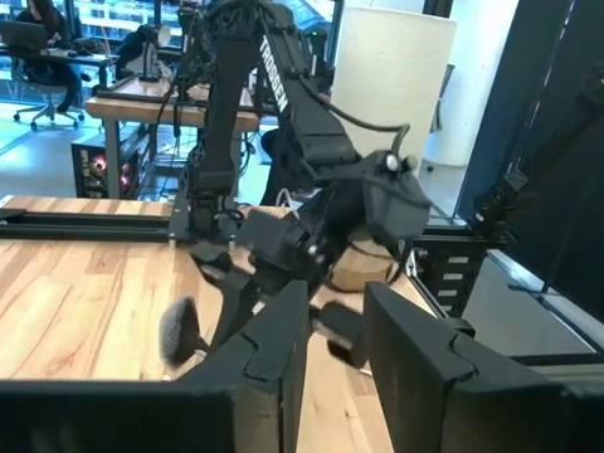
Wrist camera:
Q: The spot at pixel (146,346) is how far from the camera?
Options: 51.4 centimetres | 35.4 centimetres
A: 51.4 centimetres
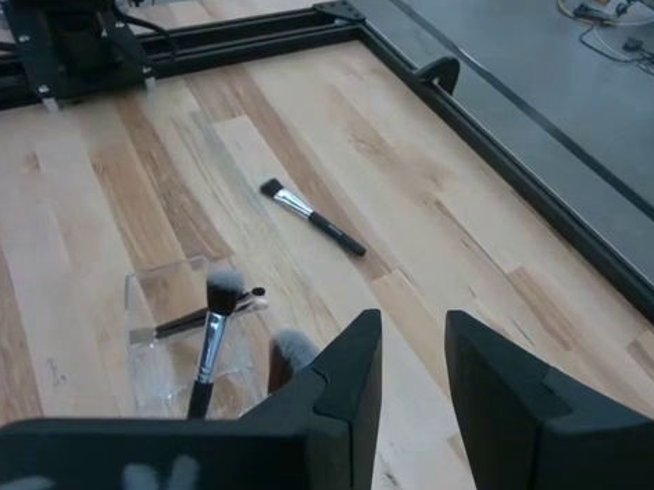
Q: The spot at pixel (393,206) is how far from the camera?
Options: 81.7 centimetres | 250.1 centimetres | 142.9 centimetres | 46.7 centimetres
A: 46.7 centimetres
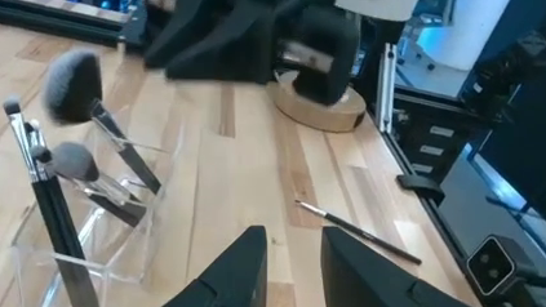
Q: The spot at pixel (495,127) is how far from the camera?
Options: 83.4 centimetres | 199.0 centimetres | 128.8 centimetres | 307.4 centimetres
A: 83.4 centimetres
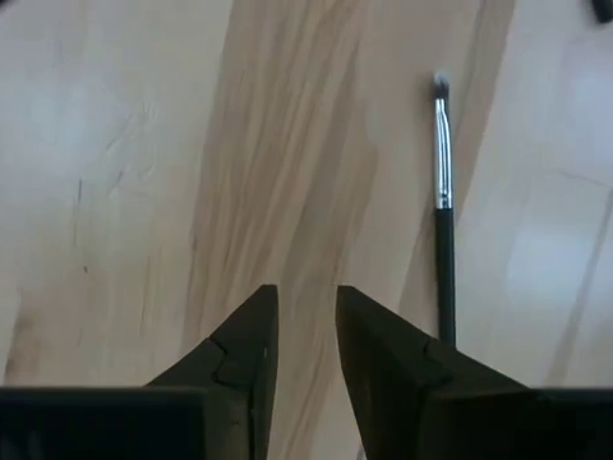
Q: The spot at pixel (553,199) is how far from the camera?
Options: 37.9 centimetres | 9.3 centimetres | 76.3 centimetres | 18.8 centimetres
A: 18.8 centimetres
